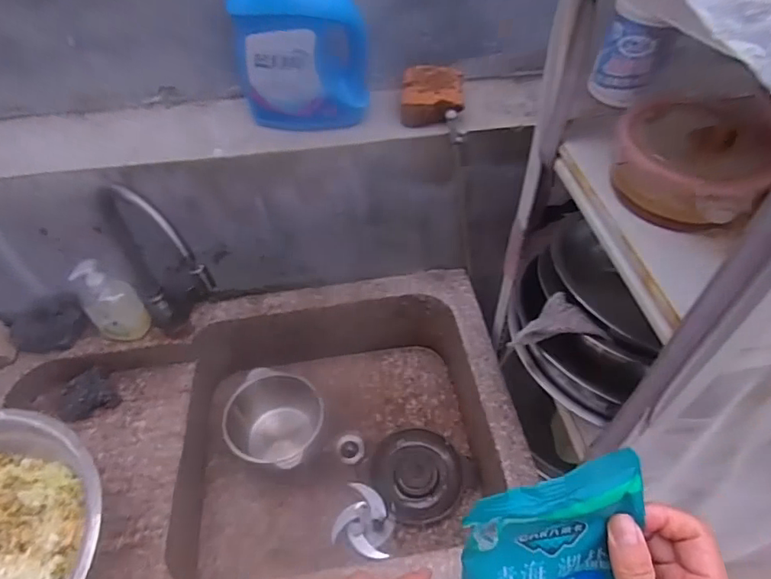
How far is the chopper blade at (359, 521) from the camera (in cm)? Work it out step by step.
Endpoints: (378, 494), (356, 553)
True span ≈ 10.3 cm
Apparent span = sqrt((378 - 356)^2 + (553 - 494)^2) = 63 px
Focal length ≈ 510 px
Depth = focal length * true span / apparent span = 510 * 10.3 / 63 = 83.4 cm
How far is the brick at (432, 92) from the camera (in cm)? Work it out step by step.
Endpoints: (400, 97), (464, 97)
True span ≈ 9.7 cm
Apparent span = 464 - 400 = 64 px
Depth = focal length * true span / apparent span = 510 * 9.7 / 64 = 77.3 cm
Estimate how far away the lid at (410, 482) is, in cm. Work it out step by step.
Endpoints: (416, 428), (416, 526)
True span ≈ 17.4 cm
Apparent span = 526 - 428 = 98 px
Depth = focal length * true span / apparent span = 510 * 17.4 / 98 = 90.6 cm
